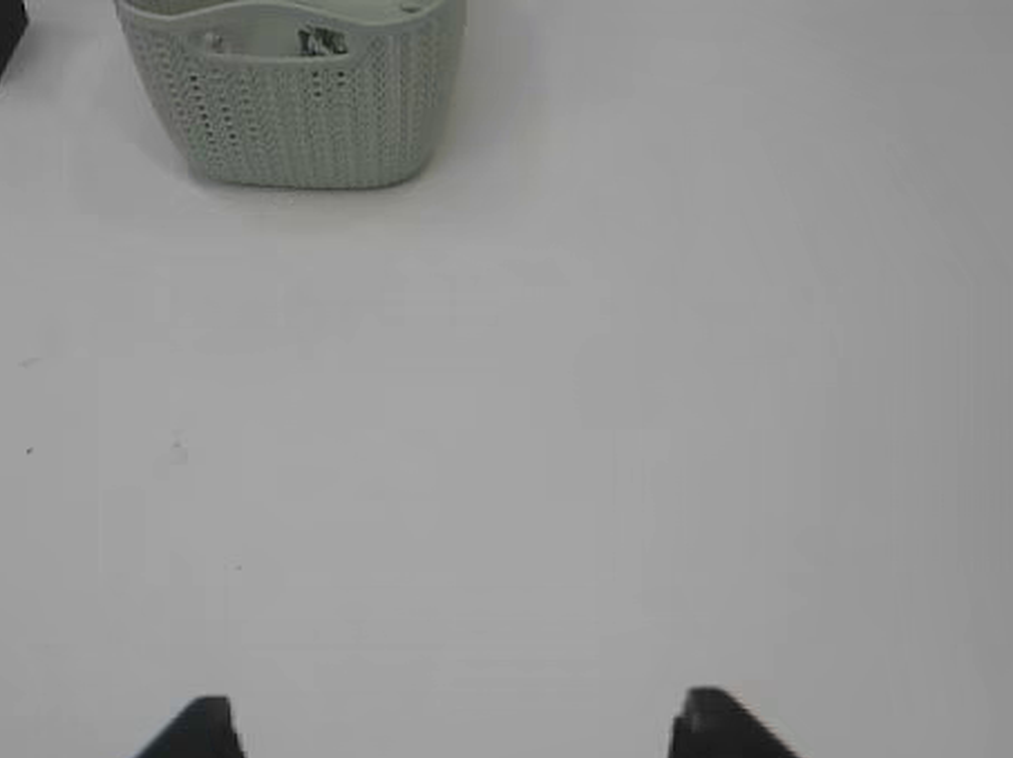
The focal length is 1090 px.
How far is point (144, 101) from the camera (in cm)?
58.0
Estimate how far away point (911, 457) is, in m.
0.43
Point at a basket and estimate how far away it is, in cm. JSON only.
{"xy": [314, 95], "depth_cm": 47.7}
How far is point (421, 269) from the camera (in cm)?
50.0
